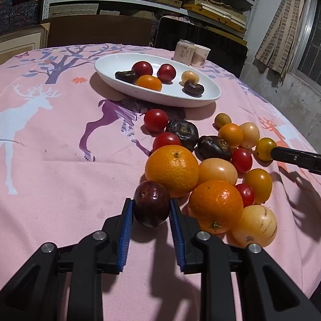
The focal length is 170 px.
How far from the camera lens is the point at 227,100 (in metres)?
0.373

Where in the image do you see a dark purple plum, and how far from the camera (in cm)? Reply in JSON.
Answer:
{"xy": [152, 207], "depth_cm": 10.6}

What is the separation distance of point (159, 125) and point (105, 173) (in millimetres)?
88

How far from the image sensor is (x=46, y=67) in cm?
30.8

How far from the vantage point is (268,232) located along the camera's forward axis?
0.106 metres

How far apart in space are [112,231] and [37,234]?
0.215ft

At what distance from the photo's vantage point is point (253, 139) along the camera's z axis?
0.749ft

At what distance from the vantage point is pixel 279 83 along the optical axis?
1.222 metres

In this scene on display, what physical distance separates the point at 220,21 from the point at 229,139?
1.628 m

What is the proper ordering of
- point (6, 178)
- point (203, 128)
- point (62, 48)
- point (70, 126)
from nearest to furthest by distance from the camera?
point (6, 178), point (70, 126), point (203, 128), point (62, 48)

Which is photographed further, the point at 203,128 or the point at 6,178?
the point at 203,128

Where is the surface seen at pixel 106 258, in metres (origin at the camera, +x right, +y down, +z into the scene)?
(-0.023, 0.043, 0.062)

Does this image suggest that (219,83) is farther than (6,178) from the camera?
Yes

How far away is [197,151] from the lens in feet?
0.684

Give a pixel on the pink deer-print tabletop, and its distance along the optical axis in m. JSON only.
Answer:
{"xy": [41, 173], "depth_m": 0.131}

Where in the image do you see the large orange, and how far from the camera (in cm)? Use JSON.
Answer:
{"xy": [171, 170], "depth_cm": 13.1}

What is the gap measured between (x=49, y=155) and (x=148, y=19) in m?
1.431

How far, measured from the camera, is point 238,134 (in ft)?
0.704

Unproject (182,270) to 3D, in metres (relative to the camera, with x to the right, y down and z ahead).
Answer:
(0.010, 0.048, 0.063)

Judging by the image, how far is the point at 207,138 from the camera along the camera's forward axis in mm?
199
